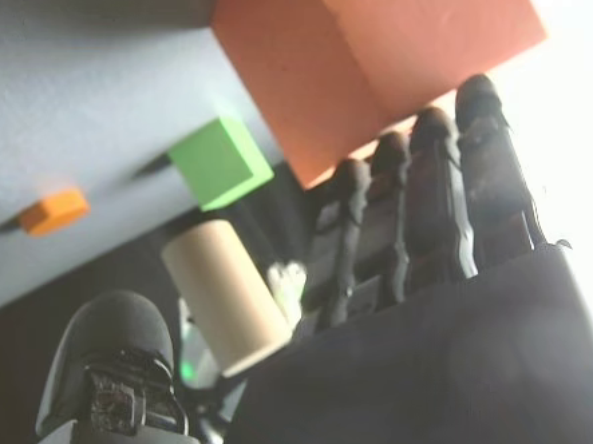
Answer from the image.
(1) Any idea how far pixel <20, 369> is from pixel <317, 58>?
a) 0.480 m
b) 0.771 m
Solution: b) 0.771 m
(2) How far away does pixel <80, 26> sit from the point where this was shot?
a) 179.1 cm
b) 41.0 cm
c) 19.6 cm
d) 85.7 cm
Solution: c) 19.6 cm
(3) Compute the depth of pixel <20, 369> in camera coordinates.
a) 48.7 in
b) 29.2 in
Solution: b) 29.2 in
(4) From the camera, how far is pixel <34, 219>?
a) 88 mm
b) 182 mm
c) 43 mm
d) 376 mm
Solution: d) 376 mm
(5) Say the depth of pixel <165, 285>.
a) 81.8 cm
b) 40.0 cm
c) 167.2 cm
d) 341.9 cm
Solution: a) 81.8 cm
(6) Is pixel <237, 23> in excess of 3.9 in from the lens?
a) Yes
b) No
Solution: a) Yes
